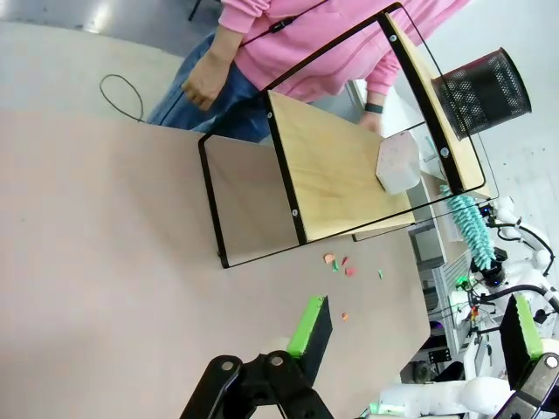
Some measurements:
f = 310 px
How far away from the viewer does the point at 27,348 sit in centimeters?

Approximately 22.6 centimetres.

